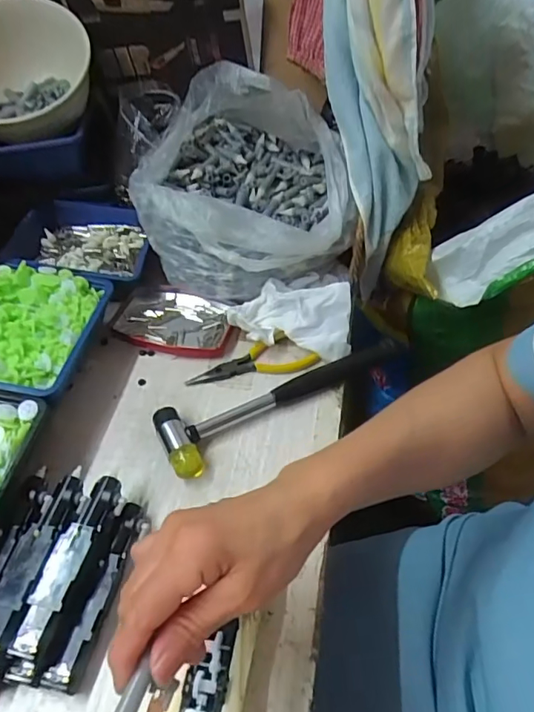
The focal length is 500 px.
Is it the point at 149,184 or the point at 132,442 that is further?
the point at 149,184

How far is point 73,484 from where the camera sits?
14.68 inches

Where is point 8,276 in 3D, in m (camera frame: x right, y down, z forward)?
(-0.242, -0.075, 0.471)

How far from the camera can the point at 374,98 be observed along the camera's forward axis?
0.472 m

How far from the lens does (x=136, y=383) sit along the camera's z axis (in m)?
0.473

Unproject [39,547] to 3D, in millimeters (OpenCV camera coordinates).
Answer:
(-152, 128, 337)

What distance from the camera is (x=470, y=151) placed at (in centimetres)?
78.9

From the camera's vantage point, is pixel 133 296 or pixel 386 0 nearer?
pixel 386 0

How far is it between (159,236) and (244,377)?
0.173 m

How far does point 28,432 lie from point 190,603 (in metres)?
0.218

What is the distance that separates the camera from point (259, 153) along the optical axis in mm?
573

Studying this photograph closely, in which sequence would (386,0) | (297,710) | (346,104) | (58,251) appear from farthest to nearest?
(58,251), (346,104), (386,0), (297,710)

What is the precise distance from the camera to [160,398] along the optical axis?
46.3 centimetres

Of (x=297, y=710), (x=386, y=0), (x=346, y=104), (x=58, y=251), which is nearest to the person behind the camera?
(x=297, y=710)

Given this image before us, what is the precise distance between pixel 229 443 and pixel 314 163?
33.1 centimetres

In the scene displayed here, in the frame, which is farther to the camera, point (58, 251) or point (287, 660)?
point (58, 251)

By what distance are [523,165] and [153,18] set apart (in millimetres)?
542

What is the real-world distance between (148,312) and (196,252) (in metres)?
0.089

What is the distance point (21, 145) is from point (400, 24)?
38.0cm

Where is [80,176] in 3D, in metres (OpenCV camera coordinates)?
(-0.210, -0.203, 0.568)

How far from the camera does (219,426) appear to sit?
1.404 feet

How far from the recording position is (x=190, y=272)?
520 mm

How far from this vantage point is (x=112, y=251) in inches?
21.89
